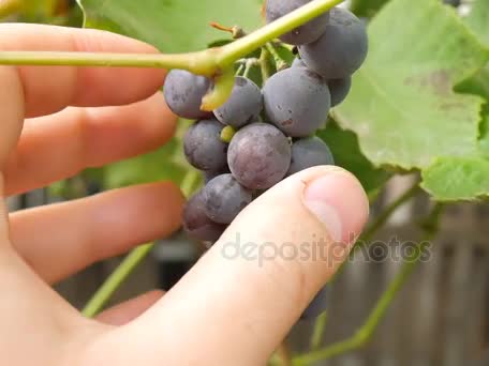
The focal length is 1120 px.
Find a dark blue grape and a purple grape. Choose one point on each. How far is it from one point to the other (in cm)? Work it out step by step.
Dark blue grape: pixel (297, 101), depth ≈ 26.8 cm
Purple grape: pixel (338, 46), depth ≈ 26.7 cm
Offset across the image ≈ 1.6 cm
Depth offset = 26.8 − 26.7 = 0.1 cm
Distance = √(offset across the image² + depth offset²) = √(1.6² + 0.1²) = 1.6 cm
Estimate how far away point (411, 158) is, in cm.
30.9
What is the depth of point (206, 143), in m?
0.281
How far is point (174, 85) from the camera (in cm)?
27.6
